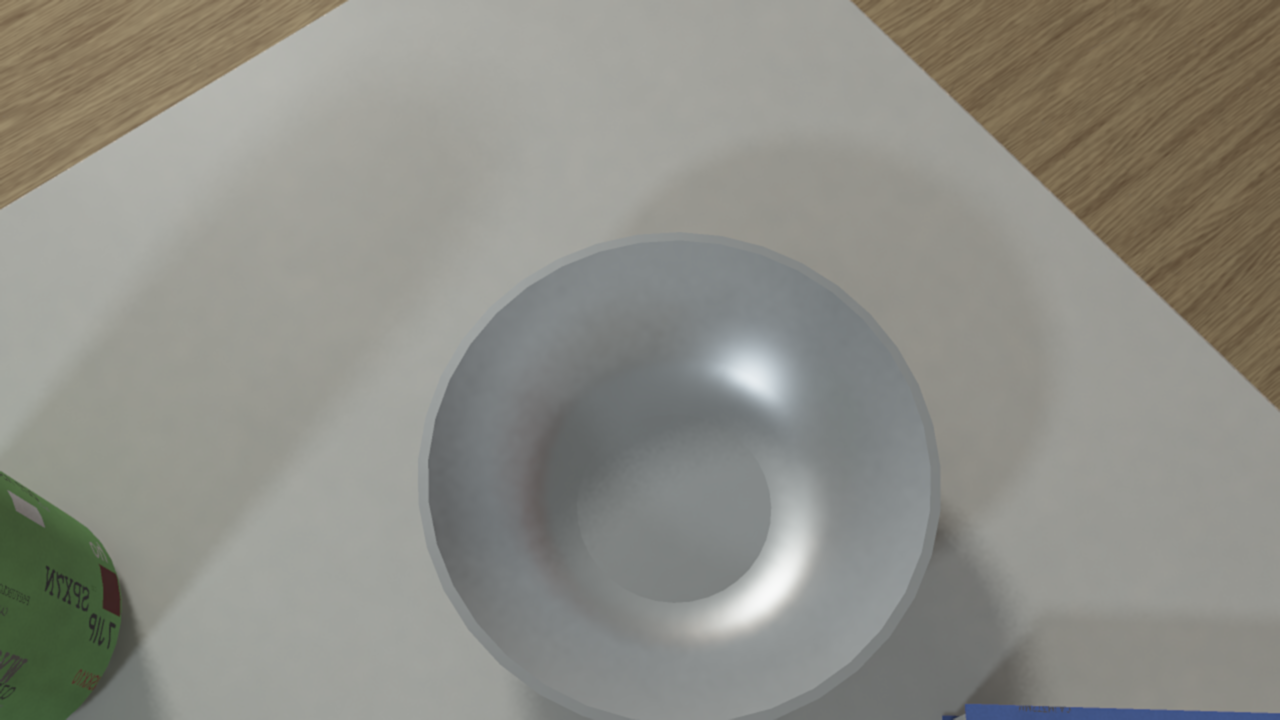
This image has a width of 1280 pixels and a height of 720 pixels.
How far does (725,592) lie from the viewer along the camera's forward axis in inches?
15.91

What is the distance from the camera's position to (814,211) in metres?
0.462

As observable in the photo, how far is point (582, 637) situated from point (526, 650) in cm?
2.7

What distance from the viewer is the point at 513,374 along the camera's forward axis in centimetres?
40.6

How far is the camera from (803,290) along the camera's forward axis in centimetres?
40.1

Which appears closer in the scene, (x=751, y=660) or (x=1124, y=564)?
(x=751, y=660)

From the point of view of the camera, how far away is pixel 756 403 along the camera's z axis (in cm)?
42.5

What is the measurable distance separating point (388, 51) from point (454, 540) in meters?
0.211

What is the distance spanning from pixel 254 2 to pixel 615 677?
1083 mm

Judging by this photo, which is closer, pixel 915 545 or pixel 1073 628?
pixel 915 545

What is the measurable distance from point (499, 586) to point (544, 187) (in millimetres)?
157

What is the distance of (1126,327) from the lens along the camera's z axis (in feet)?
1.462

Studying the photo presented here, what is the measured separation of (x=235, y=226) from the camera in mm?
457

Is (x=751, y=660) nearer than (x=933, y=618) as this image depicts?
Yes

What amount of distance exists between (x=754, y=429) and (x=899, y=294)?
76mm

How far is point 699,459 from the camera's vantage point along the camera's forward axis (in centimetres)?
42.1

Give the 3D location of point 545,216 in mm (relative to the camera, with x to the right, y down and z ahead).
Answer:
(-35, -53, 460)

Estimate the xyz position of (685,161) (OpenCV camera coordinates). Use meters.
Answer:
(0.017, -0.074, 0.470)

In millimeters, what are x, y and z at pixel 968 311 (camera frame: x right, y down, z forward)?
(117, -17, 447)

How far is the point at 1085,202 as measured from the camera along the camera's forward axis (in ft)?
3.931

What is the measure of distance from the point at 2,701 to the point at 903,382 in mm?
273
